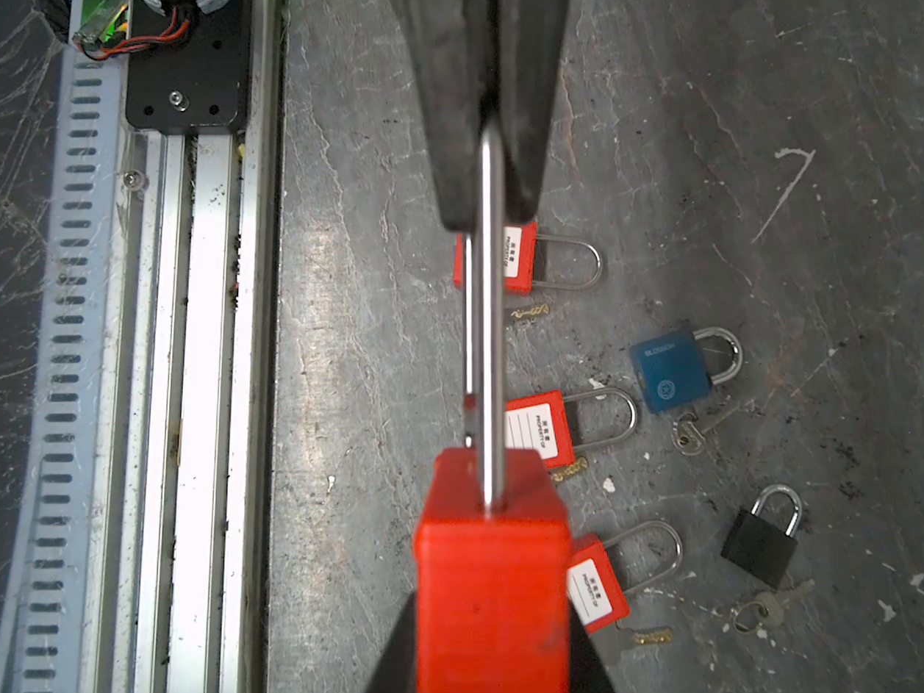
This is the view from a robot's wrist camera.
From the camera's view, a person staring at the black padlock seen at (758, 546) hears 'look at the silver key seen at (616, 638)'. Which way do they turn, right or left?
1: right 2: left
2
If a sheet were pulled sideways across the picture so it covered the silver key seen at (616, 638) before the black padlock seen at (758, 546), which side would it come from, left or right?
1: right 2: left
2
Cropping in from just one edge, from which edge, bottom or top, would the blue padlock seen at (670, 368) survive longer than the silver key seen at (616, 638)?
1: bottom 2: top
1
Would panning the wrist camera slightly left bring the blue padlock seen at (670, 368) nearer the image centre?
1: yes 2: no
2
